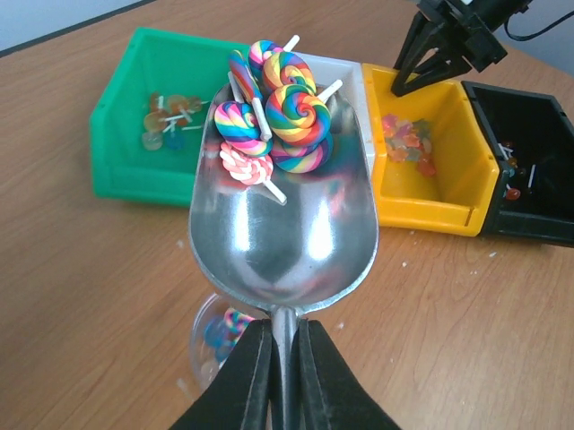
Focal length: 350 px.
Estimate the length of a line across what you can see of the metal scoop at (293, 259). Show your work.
Actual span ≈ 5.2 cm
Edges: (194, 252), (371, 266)
Apparent span = sqrt((371 - 194)^2 + (266 - 252)^2) = 178 px
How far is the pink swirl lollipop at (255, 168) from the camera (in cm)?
14.0
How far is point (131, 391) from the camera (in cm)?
25.0
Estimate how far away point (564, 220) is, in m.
0.34
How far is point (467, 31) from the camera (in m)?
0.33
